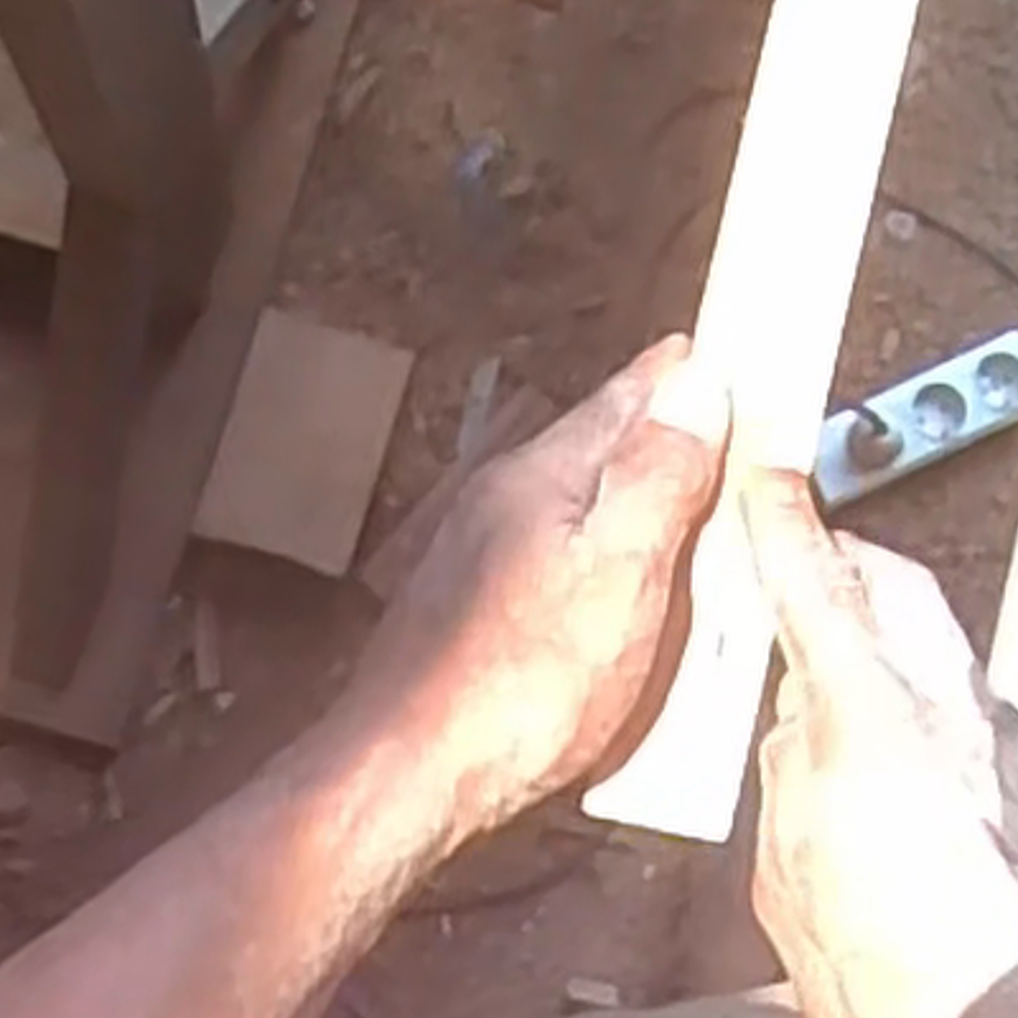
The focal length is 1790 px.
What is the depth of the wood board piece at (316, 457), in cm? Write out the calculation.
Opposite edges: (342, 329), (267, 554)
True size ≈ 16.0 cm
Size in the image = √((342 - 267)² + (554 - 329)²) = 237 px
Depth = focal length · true size / size in the image = 1790 · 16.0 / 237 = 120.8 cm
